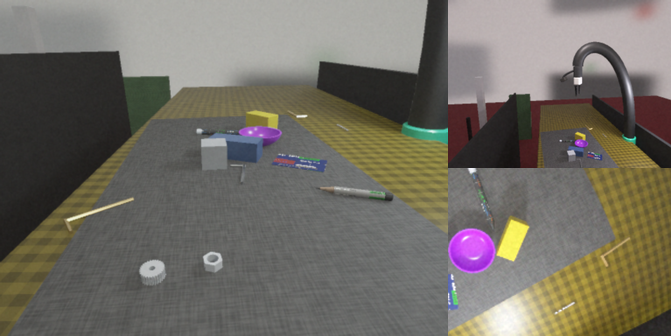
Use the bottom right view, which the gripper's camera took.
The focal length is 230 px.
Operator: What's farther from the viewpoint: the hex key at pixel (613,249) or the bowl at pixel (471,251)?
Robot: the hex key
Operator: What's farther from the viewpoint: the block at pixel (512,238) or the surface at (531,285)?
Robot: the surface at (531,285)
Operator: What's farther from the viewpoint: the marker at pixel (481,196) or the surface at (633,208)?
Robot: the surface at (633,208)
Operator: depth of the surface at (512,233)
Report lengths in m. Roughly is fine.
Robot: ~0.39 m
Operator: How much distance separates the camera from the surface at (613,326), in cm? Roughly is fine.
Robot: ~57 cm
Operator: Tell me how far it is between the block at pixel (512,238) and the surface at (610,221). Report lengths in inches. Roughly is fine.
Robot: ~8 in
